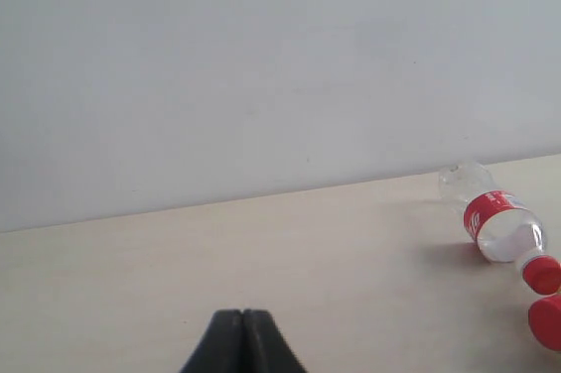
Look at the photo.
<question>Along the gripper's forward direction, how far do the fingertips have left to the red cap near (542,273)?</question>
<answer>approx. 25.7 centimetres</answer>
<question>Along the gripper's forward direction, how far do the fingertips have left to the bottle near (506,232)?</question>
<answer>approx. 34.2 centimetres</answer>
<question>Give me the side offset to the bottle near (506,232), measured from the fingertips.</question>
<answer>right by 25.6 centimetres</answer>
<question>Which direction and how far sideways to align the fingertips with the red cap near (542,273)?</question>
<answer>right by 24.2 centimetres</answer>
